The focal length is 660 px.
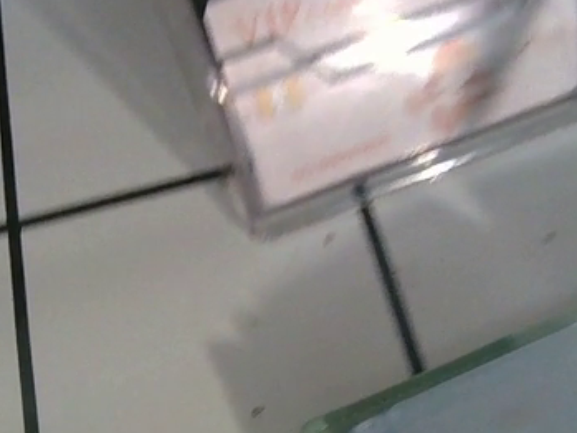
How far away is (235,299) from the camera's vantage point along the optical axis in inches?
6.86

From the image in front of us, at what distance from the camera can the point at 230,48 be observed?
0.503 feet

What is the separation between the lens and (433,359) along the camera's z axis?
0.17 m

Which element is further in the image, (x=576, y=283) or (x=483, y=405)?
(x=576, y=283)

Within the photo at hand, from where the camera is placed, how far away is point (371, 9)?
15.8 cm

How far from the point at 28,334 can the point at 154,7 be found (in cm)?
11.5

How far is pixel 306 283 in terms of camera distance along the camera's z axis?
0.576 ft

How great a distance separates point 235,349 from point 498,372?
0.06m

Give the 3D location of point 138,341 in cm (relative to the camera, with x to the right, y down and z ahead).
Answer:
(-4.0, 3.3, 17.1)

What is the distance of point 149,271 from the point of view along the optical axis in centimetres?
17.9

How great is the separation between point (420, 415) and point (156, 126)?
0.11m

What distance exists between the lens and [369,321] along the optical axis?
0.559ft

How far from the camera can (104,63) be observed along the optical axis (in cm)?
21.0

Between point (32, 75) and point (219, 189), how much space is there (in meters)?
0.08

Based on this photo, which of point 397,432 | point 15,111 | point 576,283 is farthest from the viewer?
point 15,111

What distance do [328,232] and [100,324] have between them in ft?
0.22

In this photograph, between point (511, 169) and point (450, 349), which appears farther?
point (511, 169)

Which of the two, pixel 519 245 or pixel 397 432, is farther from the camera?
pixel 519 245

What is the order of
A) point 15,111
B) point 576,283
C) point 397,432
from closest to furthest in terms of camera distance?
point 397,432 → point 576,283 → point 15,111

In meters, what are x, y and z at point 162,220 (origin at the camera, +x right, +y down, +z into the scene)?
(-0.036, 0.001, 0.185)

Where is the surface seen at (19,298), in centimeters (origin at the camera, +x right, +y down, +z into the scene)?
(-7.6, 2.3, 17.8)

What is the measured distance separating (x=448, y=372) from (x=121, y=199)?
0.10 m

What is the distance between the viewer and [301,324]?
0.560 ft
